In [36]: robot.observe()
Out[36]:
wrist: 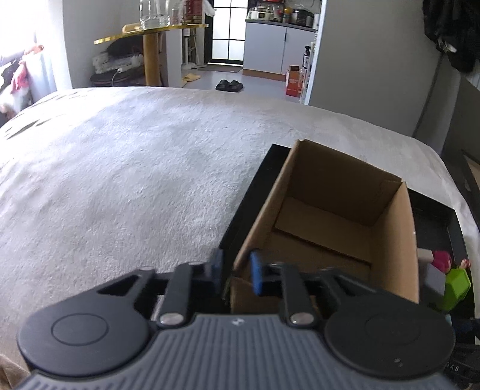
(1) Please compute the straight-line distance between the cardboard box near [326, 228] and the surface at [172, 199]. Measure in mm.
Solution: 212 millimeters.
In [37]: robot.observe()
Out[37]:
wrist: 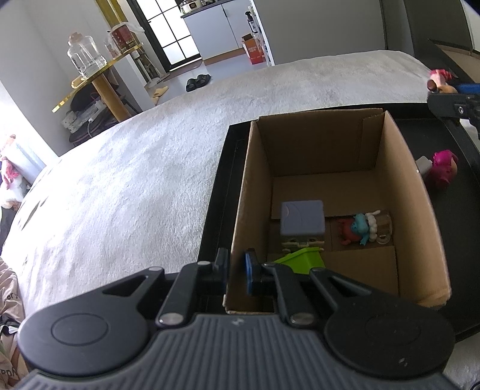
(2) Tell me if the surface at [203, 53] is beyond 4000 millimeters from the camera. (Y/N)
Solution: N.
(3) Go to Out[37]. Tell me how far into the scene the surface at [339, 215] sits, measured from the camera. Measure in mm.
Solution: 220 millimeters.
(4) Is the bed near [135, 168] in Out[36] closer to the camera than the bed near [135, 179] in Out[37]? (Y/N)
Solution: Y.
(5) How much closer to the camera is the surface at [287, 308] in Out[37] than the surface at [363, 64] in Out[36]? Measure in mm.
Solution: 1025 millimeters.
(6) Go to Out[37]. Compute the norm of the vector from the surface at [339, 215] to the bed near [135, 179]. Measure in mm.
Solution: 394 millimeters.
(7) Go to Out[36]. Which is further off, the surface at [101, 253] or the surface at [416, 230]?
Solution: The surface at [416, 230].
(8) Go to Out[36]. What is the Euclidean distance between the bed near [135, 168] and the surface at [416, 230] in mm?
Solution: 499 millimeters.
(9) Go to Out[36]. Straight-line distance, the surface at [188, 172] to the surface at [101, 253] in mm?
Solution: 186 millimeters.
